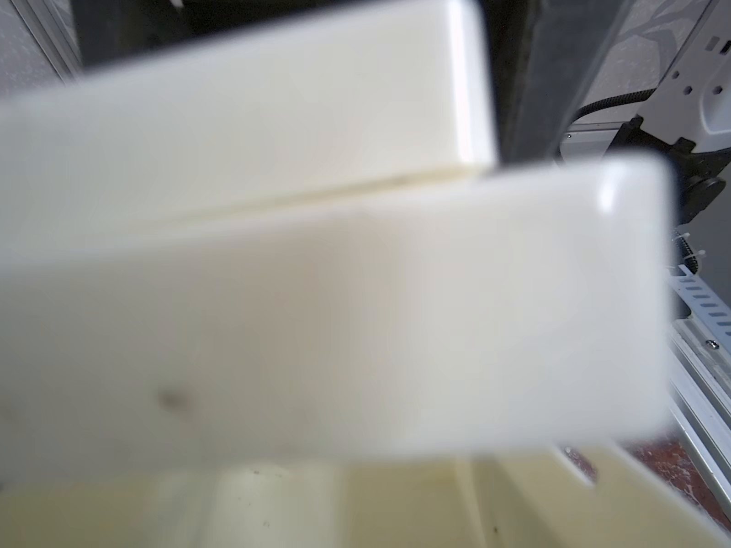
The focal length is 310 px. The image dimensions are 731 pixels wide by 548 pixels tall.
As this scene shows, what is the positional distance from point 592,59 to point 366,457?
0.073 m

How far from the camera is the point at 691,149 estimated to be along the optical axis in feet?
0.945

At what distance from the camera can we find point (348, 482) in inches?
6.04

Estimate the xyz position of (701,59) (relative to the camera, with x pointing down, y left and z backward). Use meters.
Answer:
(-0.162, -0.270, -0.265)

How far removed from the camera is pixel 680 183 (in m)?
0.309

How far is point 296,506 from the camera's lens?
0.341 ft

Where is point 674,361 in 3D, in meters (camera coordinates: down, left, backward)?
(0.082, -0.306, -0.327)

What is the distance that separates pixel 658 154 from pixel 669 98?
0.044 metres

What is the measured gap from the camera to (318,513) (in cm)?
6.3

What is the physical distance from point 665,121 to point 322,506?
40.1 centimetres

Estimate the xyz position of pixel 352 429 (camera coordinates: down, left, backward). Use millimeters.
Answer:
(22, 2, -46)

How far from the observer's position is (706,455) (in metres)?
0.274

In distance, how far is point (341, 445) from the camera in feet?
0.152

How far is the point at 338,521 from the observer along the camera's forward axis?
0.141 meters

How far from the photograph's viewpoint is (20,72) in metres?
0.418
